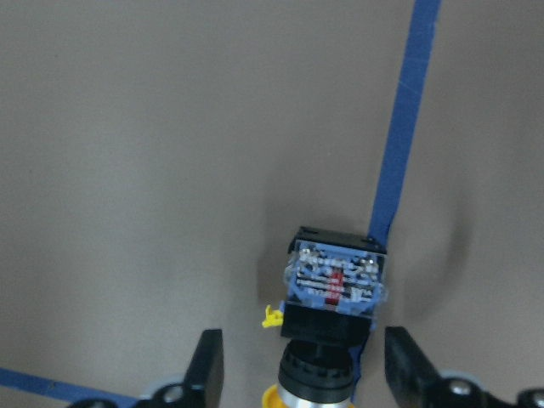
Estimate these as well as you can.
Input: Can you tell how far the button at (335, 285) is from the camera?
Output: 146 millimeters, roughly.
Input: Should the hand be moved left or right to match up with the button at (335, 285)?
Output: Right, no doubt.
